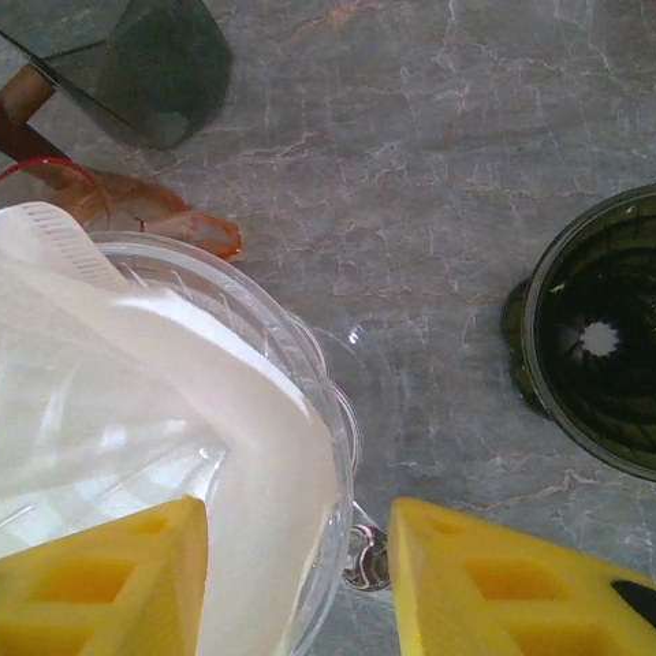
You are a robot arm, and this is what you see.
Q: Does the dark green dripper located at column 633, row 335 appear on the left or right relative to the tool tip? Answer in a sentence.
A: To line up with the dark green dripper located at column 633, row 335, the gripper must shift right.
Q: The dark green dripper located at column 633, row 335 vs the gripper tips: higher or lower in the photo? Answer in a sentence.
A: In the photo, the dark green dripper located at column 633, row 335 appears higher than the gripper tips.
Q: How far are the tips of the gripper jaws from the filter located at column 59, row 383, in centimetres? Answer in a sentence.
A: The filter located at column 59, row 383 sits 6.9 cm from the gripper's fingertips.
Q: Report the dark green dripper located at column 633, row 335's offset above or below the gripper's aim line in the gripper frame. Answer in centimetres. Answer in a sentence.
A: The TCP, moving up or down in the end effector's frame to center on the dark green dripper located at column 633, row 335, needs to go 4.5 cm down.
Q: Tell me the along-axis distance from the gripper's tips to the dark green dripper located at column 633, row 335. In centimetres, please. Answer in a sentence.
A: The fingertips would come level with the dark green dripper located at column 633, row 335 after a forward move of 15.9 cm.
